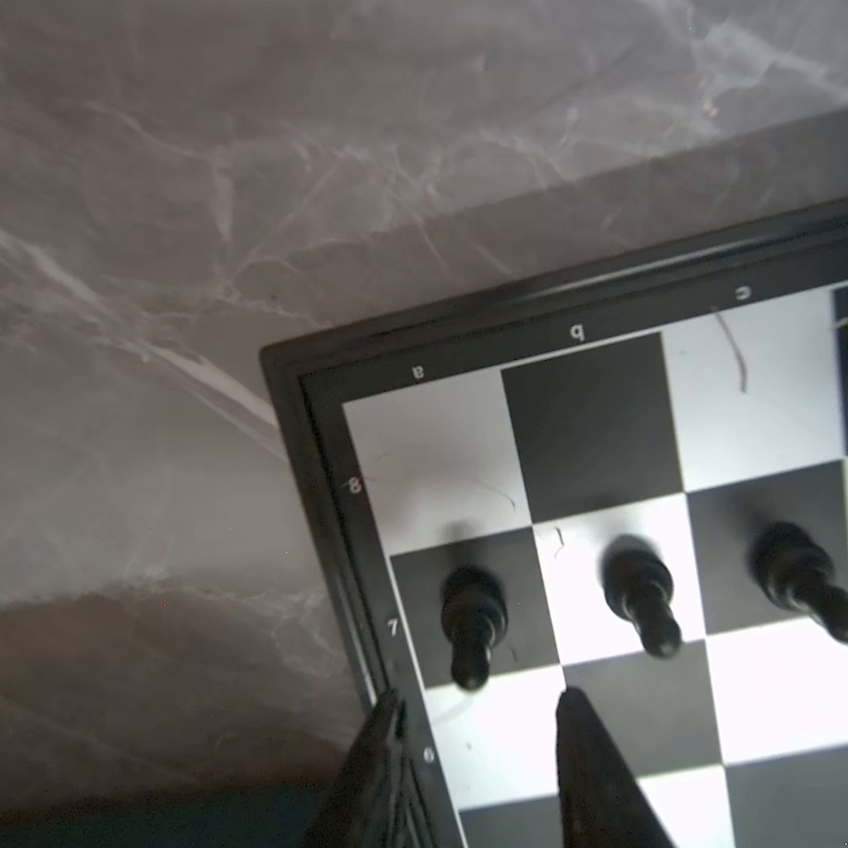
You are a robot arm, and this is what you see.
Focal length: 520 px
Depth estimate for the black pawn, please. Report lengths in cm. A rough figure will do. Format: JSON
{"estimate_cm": 12}
